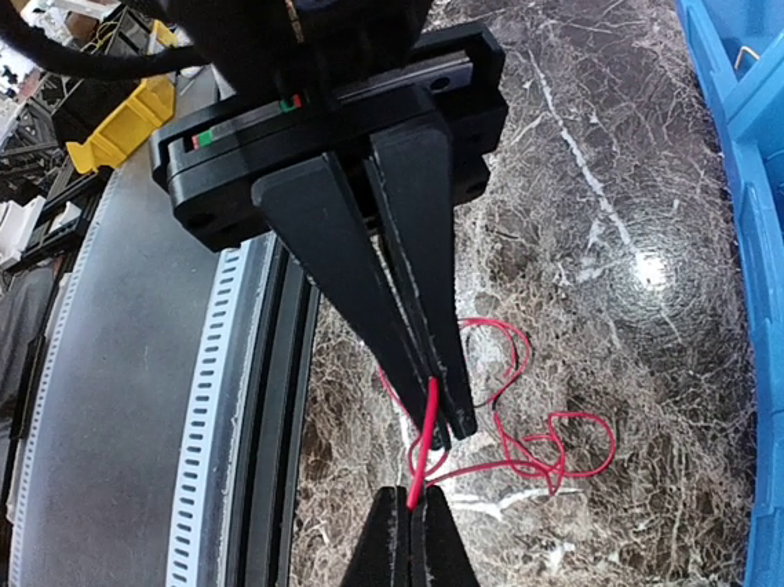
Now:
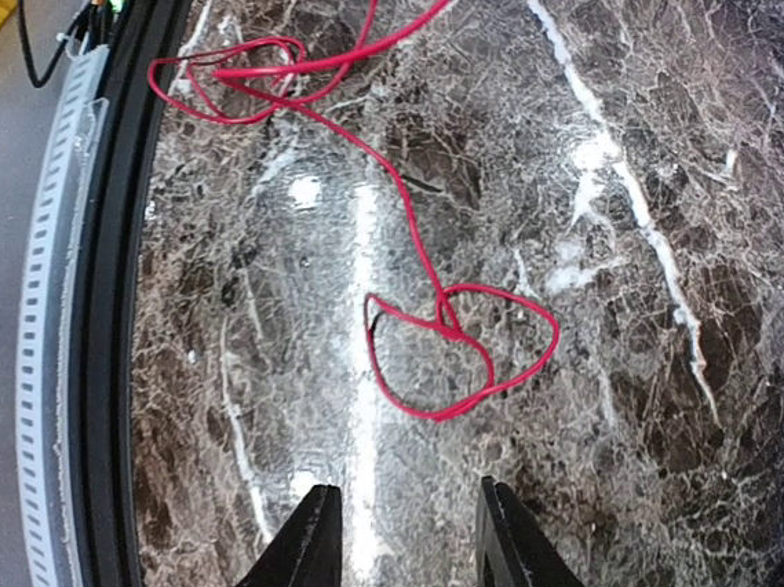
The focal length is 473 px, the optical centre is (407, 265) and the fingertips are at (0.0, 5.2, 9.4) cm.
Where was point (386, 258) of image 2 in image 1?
[489, 274]
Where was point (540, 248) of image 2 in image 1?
[572, 261]
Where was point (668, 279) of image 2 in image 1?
[643, 268]
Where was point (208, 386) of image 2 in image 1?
[374, 358]
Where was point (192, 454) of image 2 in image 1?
[357, 403]
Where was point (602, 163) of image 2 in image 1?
[603, 215]
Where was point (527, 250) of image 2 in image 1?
[565, 263]
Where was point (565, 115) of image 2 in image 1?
[583, 193]
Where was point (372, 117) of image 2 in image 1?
[477, 203]
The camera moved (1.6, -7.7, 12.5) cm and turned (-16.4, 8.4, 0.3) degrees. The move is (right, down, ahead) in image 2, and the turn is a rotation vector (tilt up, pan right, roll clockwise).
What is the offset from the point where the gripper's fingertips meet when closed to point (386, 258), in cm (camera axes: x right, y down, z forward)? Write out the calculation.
In image 1: (489, 274)
Lens distortion: small
With the camera's turn undone = (489, 274) rotated by (16.4, -8.4, -0.3) degrees = (420, 136)
Parallax in y = 136 - 258 = -122 px
Pixels from centre = 136 - 265 = -129 px
Depth = (focal length * move down - pixels from centre * move ahead) / parallax = (473 * (-7.7) - (-129) * 12.5) / (-122) = (-3642.1 - (-1612.5)) / (-122) = -2029.6 / (-122) = 16.6 cm
Right of the camera = (x - centre x) * depth / focal length = (386 - 407) * 16.6 / 473 = -0.7 cm
Down from the camera = (y - centre y) * depth / focal length = (258 - 265) * 16.6 / 473 = -0.2 cm
From the fingertips = (right, down, depth) - fingertips = (-0.7, -0.2, 16.6) - (0.0, 5.2, 9.4) = (-0.7, -5.4, 7.2) cm
Would the fingertips close on that exact spot? no
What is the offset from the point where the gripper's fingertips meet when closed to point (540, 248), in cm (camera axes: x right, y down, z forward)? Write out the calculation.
In image 1: (572, 261)
Lens distortion: small
With the camera's turn undone = (572, 261) rotated by (16.4, -8.4, -0.3) degrees = (502, 123)
Parallax in y = 123 - 248 = -125 px
Pixels from centre = 123 - 265 = -142 px
Depth = (focal length * move down - pixels from centre * move ahead) / parallax = (473 * (-7.7) - (-142) * 12.5) / (-125) = (-3642.1 - (-1775)) / (-125) = -1867.1 / (-125) = 14.9 cm
Right of the camera = (x - centre x) * depth / focal length = (540 - 407) * 14.9 / 473 = 4.2 cm
Down from the camera = (y - centre y) * depth / focal length = (248 - 265) * 14.9 / 473 = -0.5 cm
From the fingertips = (right, down, depth) - fingertips = (4.2, -0.5, 14.9) - (0.0, 5.2, 9.4) = (4.2, -5.7, 5.5) cm
Would the fingertips close on that exact spot? no
